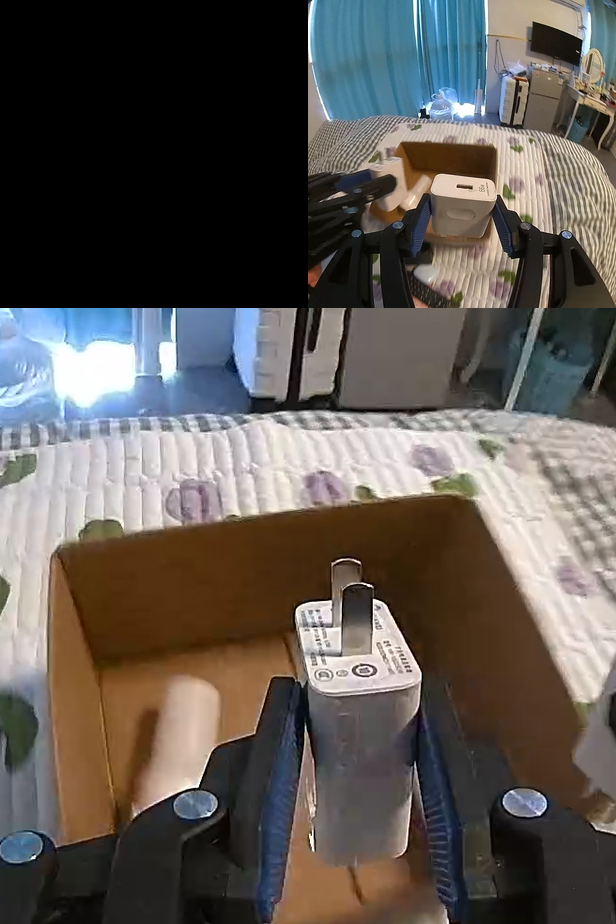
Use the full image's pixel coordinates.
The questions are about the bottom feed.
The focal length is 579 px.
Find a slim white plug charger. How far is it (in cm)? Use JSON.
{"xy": [359, 733], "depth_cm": 10.9}
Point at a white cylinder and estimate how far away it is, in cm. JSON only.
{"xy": [181, 733], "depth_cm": 27.0}
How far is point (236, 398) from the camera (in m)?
1.925
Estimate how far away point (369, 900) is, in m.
0.263
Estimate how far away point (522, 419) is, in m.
0.593
